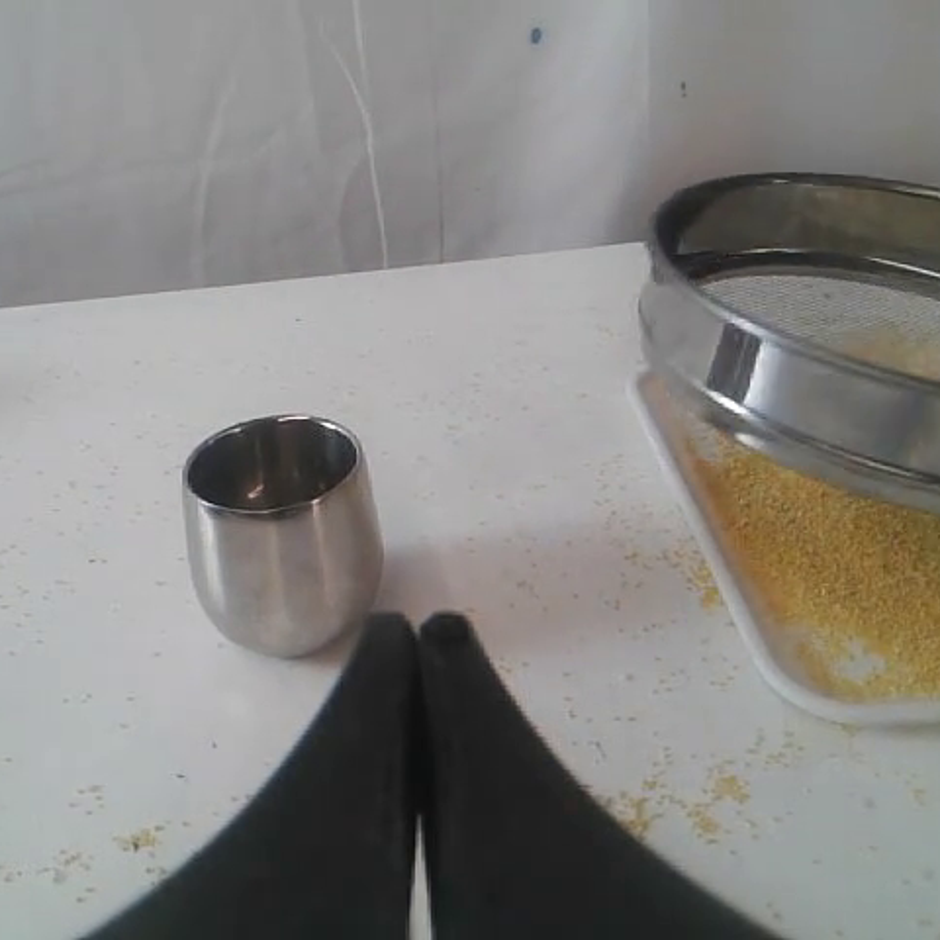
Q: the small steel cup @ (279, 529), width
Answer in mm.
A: 71 mm
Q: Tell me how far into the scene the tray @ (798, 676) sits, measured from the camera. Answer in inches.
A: 13.9 in
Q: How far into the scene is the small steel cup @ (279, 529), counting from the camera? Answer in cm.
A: 33.2 cm
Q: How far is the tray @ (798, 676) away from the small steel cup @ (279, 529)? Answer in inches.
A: 7.7 in
